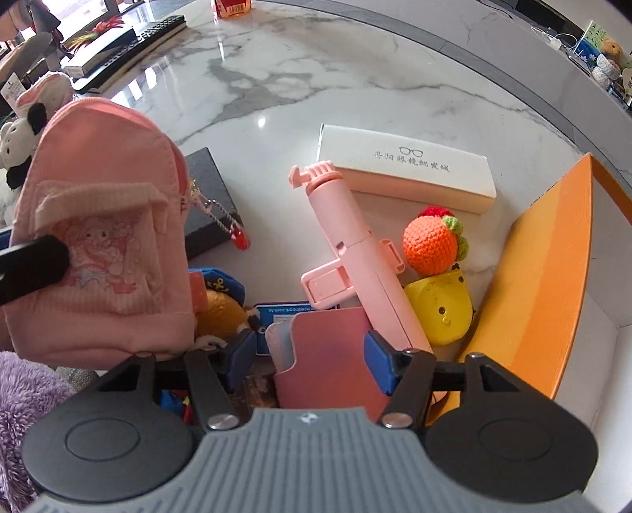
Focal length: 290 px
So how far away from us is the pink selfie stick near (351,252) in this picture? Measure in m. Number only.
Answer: 0.185
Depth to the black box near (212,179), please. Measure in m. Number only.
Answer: 0.203
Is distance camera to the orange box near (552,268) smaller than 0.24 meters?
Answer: yes
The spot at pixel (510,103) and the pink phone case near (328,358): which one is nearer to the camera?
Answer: pink phone case near (328,358)
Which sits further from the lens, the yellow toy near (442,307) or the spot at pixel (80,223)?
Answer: yellow toy near (442,307)
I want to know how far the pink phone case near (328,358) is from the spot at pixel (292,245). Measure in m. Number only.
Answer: 0.101
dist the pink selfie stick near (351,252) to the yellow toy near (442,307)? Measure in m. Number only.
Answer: 0.076
